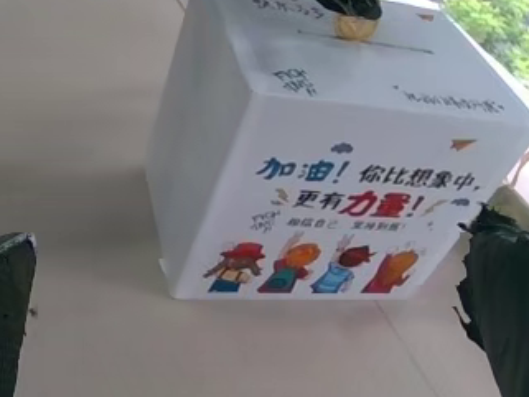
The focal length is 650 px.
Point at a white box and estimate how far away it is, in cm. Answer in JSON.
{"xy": [322, 163], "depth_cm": 36.5}
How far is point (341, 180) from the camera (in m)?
0.376
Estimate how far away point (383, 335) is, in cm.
42.2
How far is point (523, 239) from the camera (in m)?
0.090
